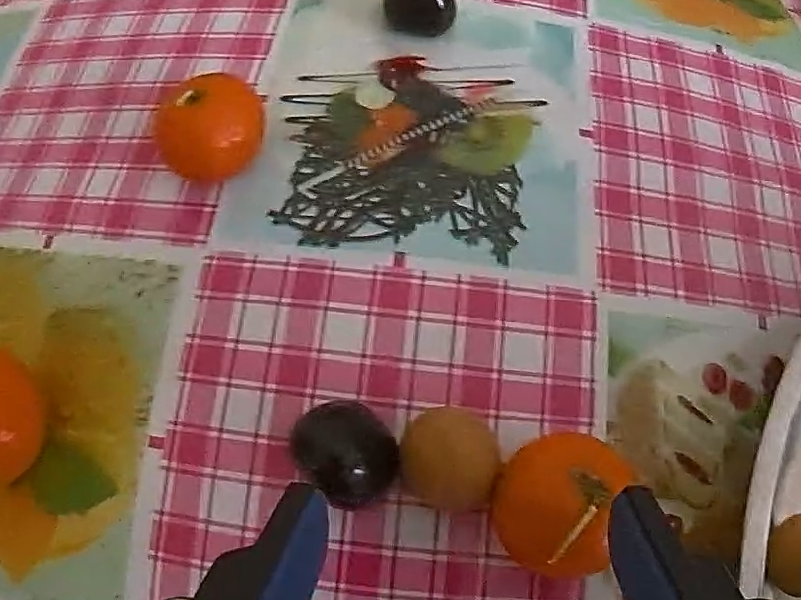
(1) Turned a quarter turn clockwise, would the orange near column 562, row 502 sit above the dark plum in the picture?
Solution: No.
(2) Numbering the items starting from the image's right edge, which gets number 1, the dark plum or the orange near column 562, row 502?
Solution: The orange.
